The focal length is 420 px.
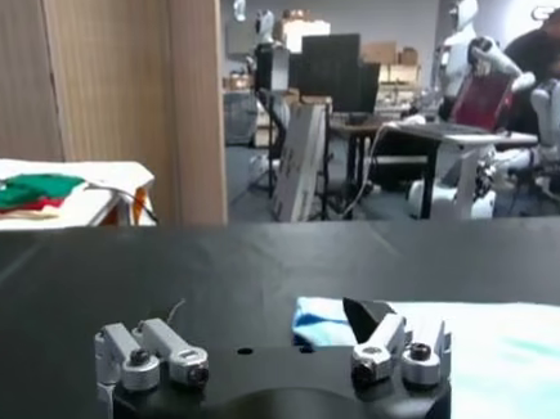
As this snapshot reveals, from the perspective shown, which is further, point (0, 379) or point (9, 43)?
point (9, 43)

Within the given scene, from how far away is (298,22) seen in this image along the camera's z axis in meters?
6.03

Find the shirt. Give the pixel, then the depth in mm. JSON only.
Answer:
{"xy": [509, 355], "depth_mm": 390}

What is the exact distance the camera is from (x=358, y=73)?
227.3cm

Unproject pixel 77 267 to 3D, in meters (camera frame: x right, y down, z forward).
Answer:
(-0.269, 0.078, 0.542)

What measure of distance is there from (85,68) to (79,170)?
0.84m

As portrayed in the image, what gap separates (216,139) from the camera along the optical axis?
5.168 feet

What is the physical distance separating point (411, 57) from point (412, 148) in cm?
305.0

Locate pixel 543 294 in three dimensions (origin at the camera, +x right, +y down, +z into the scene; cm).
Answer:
(30.4, 9.9, 50.7)

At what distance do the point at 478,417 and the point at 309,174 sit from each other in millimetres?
2458

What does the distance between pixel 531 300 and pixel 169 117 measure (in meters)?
1.76

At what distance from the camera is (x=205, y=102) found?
63.93 inches

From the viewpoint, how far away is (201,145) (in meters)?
1.73

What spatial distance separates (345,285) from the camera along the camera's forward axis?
0.52 meters

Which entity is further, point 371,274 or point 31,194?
point 31,194

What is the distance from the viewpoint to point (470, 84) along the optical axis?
2061mm

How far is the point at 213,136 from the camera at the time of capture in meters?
1.61

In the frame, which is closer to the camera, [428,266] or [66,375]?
[66,375]
